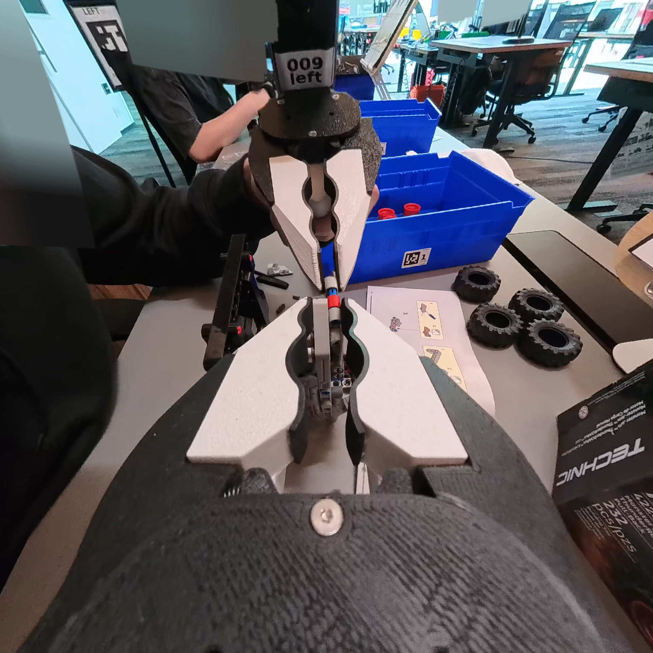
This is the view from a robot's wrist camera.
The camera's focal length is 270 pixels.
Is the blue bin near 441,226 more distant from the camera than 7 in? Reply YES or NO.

YES

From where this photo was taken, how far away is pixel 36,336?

9.5 in

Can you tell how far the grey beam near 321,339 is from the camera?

5.5 in

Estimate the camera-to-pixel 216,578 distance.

1.7 in

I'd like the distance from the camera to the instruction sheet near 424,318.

14.2 in

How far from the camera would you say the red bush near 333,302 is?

5.8 in

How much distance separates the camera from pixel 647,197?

80.7 in

